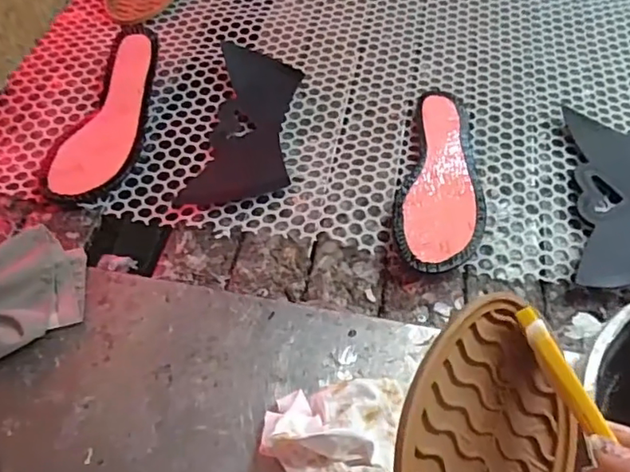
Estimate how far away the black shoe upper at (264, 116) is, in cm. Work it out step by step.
Opposite edges: (255, 51), (208, 206)
Actual span ≈ 16.5 cm
Span in the image = √((255 - 208)² + (206 - 51)²) = 162 px
Focal length ≈ 560 px
Depth = focal length × actual span / span in the image = 560 × 16.5 / 162 = 57.0 cm
